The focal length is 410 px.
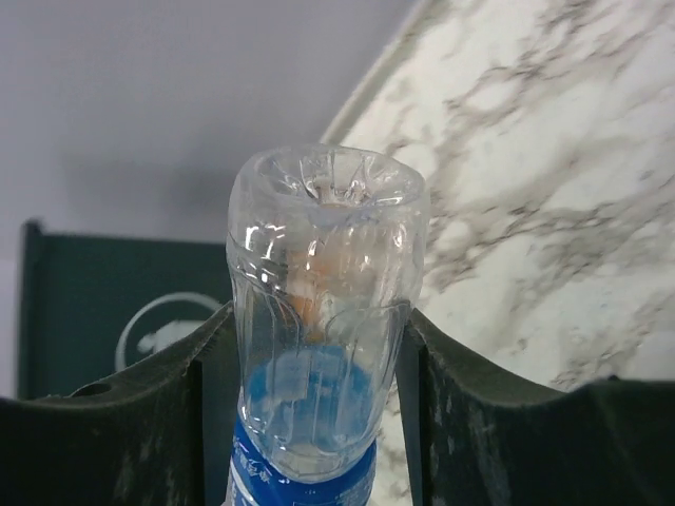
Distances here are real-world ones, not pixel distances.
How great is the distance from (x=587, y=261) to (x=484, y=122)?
132 mm

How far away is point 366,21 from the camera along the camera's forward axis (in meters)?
0.41

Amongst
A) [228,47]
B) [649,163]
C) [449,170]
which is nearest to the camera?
[649,163]

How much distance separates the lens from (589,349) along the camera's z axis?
9.66 inches

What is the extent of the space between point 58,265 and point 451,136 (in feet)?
1.37

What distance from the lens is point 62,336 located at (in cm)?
41.7

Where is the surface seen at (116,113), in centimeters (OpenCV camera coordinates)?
(-25.8, -16.4, 47.1)

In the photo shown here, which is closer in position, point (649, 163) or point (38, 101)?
point (649, 163)

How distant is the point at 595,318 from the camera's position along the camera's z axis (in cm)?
24.2

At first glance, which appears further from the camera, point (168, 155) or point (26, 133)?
point (168, 155)

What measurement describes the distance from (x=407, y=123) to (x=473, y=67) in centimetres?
8.9

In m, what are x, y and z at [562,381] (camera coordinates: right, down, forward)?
(0.142, 0.080, 0.261)

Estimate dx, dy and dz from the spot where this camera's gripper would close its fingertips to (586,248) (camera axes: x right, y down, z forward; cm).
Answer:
(15.3, -2.4, 9.7)

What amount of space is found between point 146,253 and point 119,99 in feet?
0.57

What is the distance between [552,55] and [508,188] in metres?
0.09

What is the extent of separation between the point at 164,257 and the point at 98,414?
0.47 m

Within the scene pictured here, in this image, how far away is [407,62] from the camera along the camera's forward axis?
1.319ft

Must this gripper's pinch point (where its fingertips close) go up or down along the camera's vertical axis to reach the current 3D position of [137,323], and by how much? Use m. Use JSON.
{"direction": "down", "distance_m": 0.055}

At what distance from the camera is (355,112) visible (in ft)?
1.63

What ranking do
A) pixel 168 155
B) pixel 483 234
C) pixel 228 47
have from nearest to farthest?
pixel 483 234 → pixel 228 47 → pixel 168 155

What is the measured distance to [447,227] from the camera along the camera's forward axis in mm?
354

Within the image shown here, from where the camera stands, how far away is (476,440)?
61 millimetres

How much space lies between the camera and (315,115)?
0.54 meters

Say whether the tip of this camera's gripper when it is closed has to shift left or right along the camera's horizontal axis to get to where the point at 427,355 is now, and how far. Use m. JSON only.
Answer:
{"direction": "right", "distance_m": 0.026}

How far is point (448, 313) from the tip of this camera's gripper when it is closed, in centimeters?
23.0

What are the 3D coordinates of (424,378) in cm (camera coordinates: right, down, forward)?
(2.0, 2.9, 9.7)

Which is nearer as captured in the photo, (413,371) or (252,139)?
(413,371)
